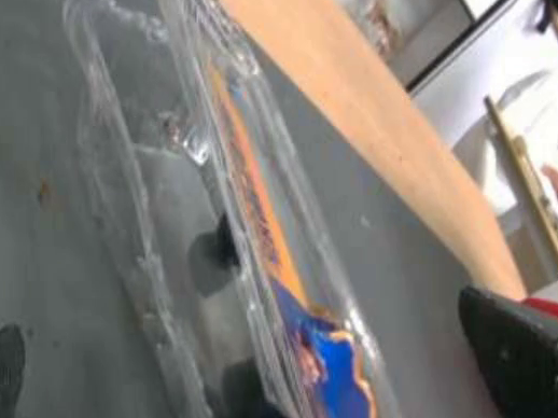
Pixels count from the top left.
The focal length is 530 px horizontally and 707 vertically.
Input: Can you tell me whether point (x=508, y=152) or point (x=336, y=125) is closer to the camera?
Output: point (x=336, y=125)
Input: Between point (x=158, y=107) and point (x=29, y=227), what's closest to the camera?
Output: point (x=29, y=227)
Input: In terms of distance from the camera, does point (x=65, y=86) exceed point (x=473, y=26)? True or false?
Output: false
